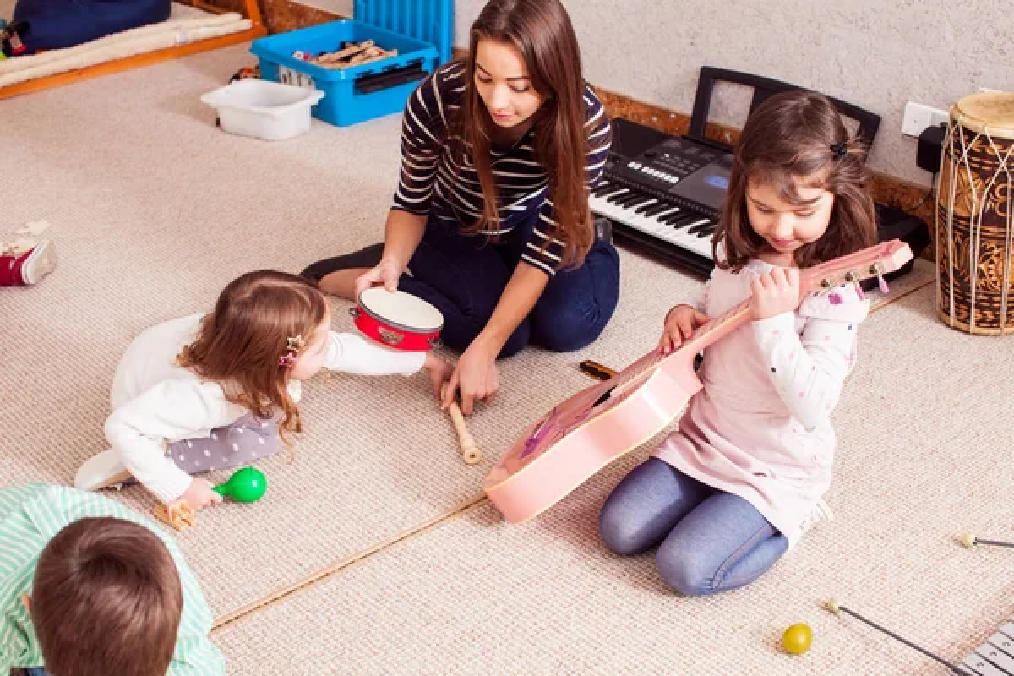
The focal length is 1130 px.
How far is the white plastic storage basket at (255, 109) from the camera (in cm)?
328.3
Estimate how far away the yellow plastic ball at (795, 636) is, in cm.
157.8
